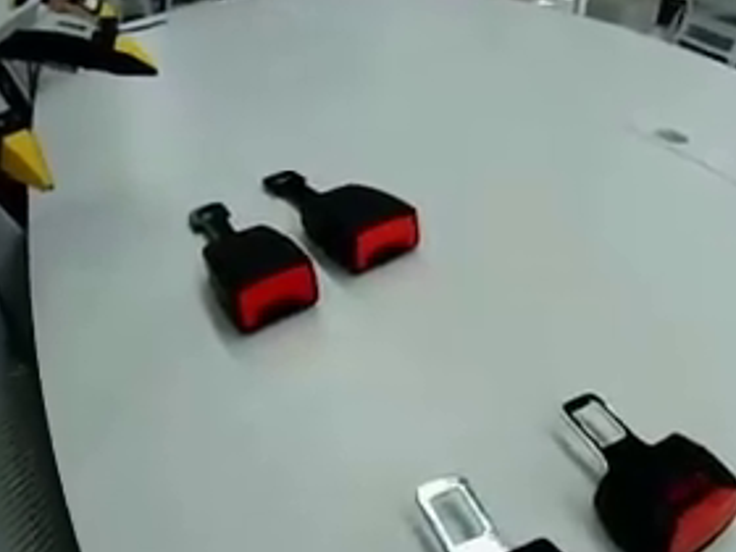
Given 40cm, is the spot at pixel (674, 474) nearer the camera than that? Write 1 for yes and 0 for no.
1
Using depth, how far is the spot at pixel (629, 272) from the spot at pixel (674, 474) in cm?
20.2cm
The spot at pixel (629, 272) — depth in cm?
35.8cm
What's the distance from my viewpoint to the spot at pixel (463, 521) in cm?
20.8cm
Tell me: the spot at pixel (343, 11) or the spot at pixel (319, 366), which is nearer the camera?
The spot at pixel (319, 366)
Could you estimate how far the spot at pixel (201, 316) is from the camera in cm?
33.2cm
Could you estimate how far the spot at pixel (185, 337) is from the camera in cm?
31.6cm
